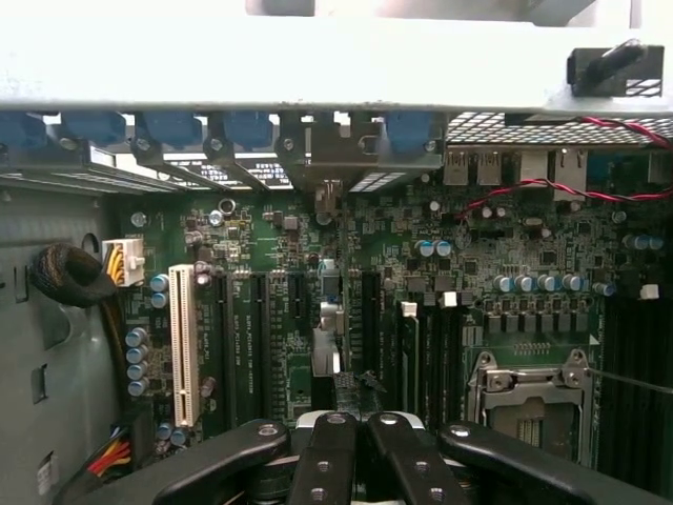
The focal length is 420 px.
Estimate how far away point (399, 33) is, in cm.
7.7
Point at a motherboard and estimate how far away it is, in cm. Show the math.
Pixel: (459, 307)
Opposite edges: (124, 299), (603, 311)
Span in pixels = √((603 − 124)² + (311 − 299)²) = 479 px
Real span ≈ 27.5 cm
Distance = focal length × real span ÷ span in pixels = 420 × 27.5 ÷ 479 = 24.1 cm
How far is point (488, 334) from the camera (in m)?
0.24
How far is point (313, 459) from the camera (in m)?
0.09
